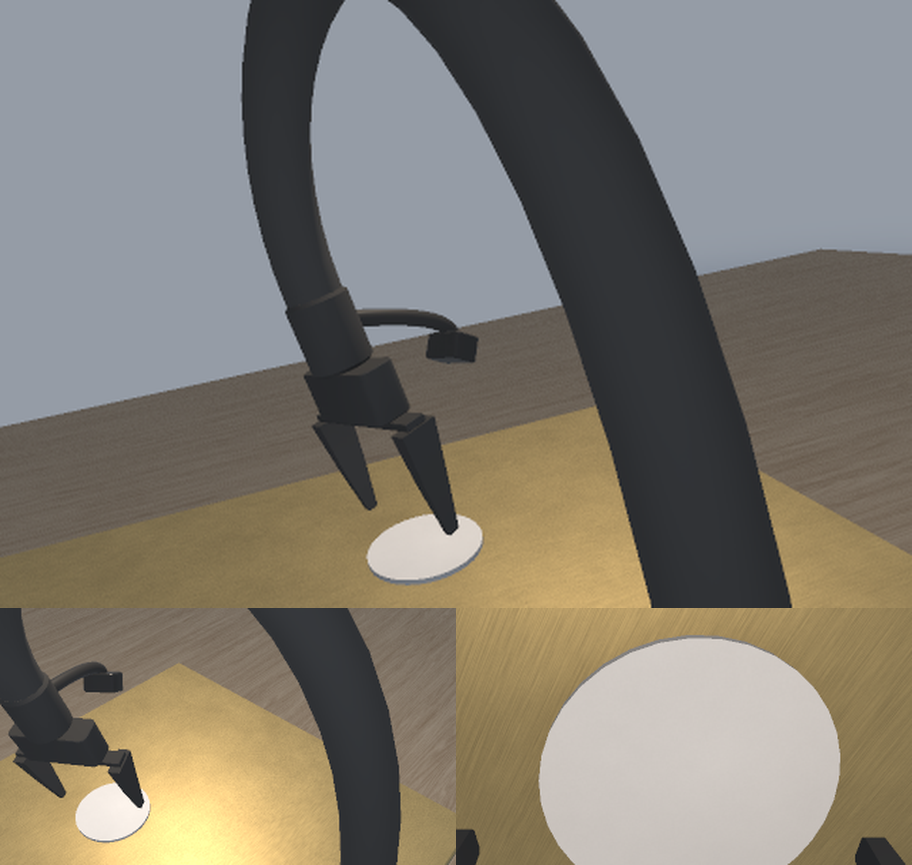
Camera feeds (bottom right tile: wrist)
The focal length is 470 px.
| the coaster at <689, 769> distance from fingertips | 25 millimetres. |
